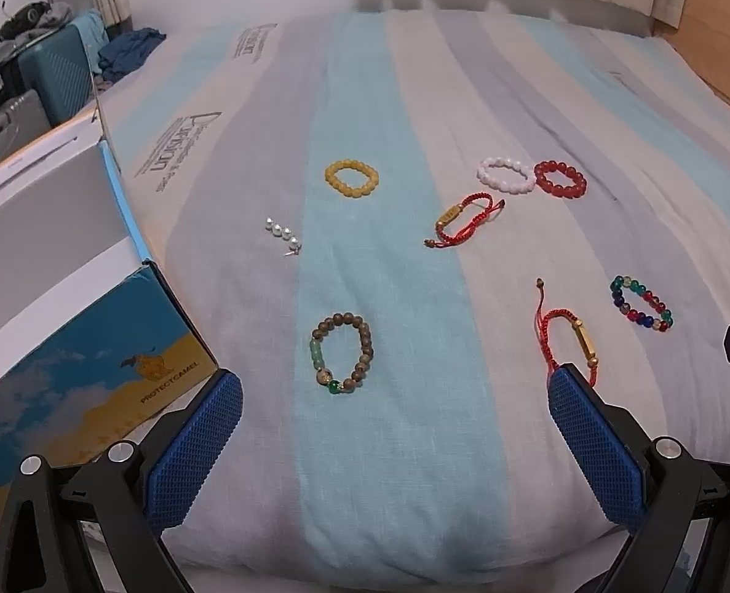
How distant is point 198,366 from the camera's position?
10.05 inches

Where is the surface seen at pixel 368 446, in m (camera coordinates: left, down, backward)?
(-0.001, 0.101, -0.241)

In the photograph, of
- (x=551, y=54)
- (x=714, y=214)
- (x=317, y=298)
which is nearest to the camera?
(x=317, y=298)

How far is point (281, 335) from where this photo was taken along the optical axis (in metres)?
0.293

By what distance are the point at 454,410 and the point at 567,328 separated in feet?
0.396

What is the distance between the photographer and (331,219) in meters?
0.371

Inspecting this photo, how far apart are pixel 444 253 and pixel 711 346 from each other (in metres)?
0.293

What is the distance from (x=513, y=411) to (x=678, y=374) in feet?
0.551

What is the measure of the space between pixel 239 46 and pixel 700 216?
3.647ft

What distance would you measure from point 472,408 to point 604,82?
902mm

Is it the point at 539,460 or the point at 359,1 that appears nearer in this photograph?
the point at 539,460

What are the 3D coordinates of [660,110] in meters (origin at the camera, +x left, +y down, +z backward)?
(-0.684, -0.426, -0.600)

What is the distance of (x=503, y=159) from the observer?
16.71 inches

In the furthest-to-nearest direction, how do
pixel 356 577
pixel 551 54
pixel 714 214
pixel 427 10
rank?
pixel 427 10 → pixel 551 54 → pixel 714 214 → pixel 356 577

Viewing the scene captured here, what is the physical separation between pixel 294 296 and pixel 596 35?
53.64 inches

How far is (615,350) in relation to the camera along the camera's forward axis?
0.869 feet

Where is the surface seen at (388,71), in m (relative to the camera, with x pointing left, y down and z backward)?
(-0.041, -0.451, -0.663)

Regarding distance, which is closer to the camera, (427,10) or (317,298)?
(317,298)

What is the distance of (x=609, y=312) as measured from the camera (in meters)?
0.287

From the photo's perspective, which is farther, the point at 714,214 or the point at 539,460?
the point at 714,214

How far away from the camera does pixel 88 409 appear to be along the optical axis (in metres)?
0.195

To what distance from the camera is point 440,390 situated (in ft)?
0.854

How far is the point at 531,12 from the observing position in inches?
38.48
